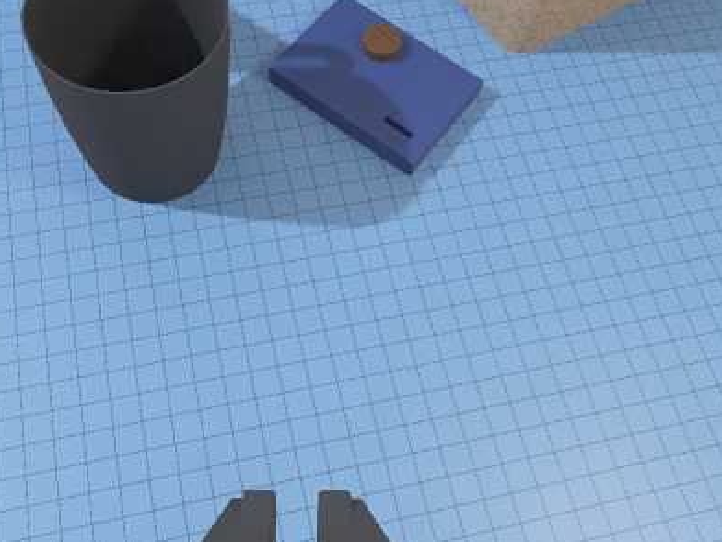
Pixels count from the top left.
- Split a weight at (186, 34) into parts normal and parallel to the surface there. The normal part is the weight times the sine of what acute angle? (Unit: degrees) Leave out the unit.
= 4
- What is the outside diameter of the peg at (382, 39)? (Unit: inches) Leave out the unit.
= 1
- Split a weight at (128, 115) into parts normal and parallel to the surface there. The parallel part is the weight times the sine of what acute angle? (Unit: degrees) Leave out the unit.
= 89
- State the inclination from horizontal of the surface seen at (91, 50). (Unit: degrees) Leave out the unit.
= 85
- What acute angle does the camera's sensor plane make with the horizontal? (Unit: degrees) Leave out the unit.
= 24
